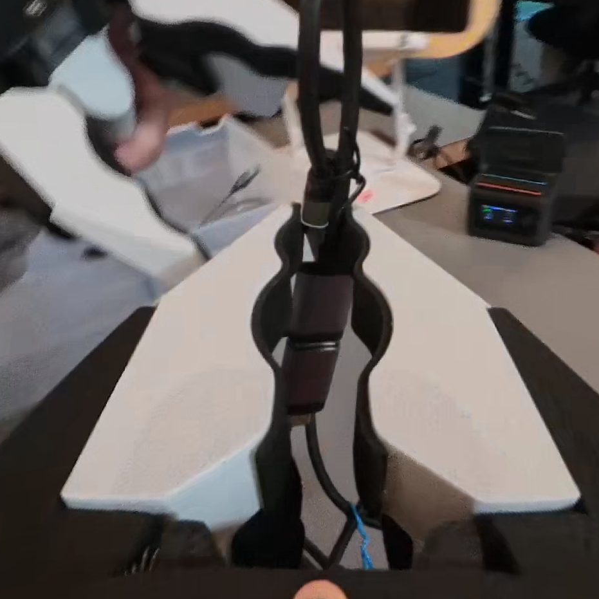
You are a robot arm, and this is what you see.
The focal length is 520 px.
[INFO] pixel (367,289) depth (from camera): 10.2 cm
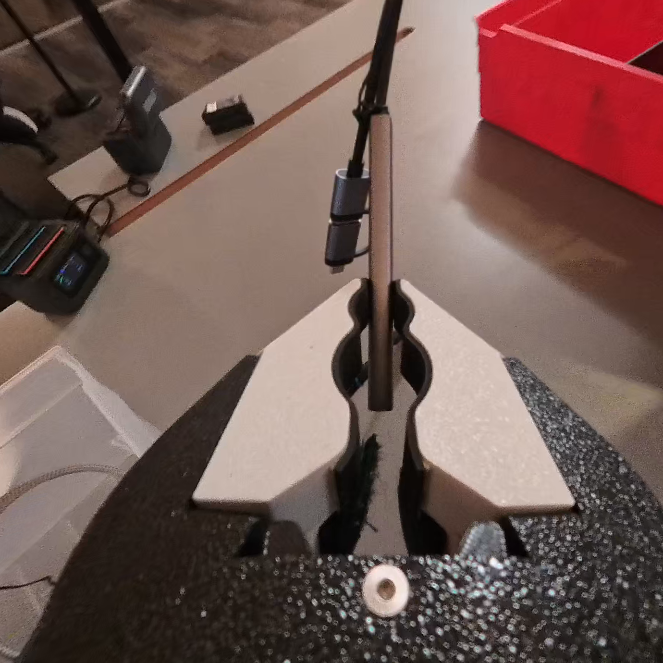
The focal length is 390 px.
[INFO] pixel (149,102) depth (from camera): 45.8 cm
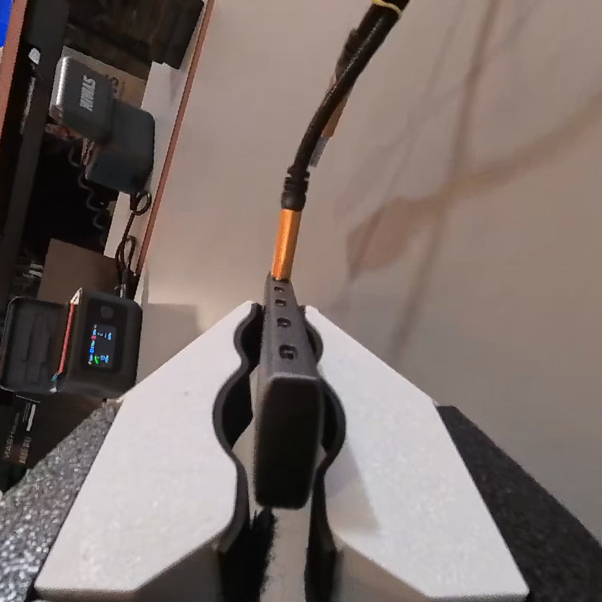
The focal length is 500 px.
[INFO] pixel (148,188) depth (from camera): 46.2 cm
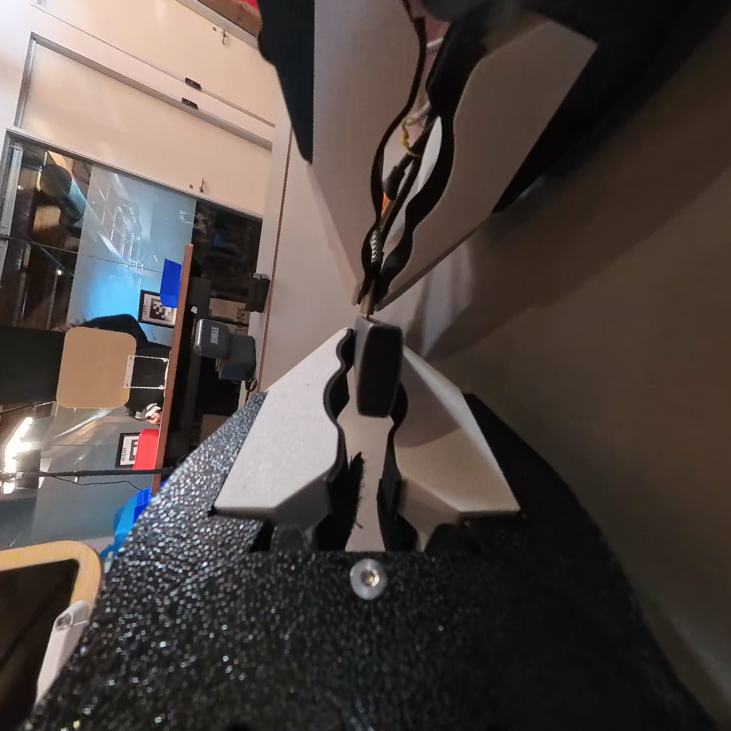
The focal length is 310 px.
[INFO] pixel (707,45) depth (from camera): 7.3 cm
